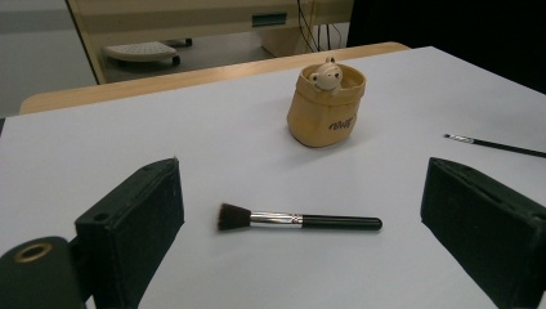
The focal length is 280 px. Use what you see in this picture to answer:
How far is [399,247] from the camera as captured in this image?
24.2cm

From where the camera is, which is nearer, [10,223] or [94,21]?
[10,223]

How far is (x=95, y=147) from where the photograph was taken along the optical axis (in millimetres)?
314

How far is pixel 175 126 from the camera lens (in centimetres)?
35.2

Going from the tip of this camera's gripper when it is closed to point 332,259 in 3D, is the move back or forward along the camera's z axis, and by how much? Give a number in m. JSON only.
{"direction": "forward", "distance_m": 0.116}

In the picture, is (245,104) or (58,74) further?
(58,74)

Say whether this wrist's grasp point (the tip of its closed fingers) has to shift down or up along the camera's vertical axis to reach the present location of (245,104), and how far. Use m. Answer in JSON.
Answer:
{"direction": "up", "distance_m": 0.079}

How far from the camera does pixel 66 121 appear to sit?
0.346 meters

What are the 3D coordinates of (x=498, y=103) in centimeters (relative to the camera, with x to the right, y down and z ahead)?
(37.4, -8.5, 46.1)

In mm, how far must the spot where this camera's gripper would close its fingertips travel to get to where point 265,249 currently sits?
140

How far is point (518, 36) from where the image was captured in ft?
3.466

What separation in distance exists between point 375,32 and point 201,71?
1274 millimetres

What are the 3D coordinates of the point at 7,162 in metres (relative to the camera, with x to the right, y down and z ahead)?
(-0.275, 0.008, 0.287)

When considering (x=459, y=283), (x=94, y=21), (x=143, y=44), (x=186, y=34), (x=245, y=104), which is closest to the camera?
(x=459, y=283)

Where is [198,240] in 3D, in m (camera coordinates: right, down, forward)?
(-0.063, 0.072, 0.235)

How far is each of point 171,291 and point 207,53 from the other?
2.062m

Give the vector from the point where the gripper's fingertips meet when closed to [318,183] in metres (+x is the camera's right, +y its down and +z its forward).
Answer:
(0.038, 0.023, 0.181)

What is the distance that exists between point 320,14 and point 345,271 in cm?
172.1

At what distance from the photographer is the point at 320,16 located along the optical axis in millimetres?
1661

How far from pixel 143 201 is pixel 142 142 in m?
0.281

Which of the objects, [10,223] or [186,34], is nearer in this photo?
[10,223]

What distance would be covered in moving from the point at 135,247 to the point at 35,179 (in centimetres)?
28.6

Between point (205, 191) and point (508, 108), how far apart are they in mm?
493

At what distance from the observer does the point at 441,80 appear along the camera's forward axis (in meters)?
0.516

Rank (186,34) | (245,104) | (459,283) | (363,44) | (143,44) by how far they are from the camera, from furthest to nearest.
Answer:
(143,44) → (363,44) → (186,34) → (245,104) → (459,283)

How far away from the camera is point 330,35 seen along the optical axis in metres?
1.916

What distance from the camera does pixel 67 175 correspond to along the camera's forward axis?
0.917 ft
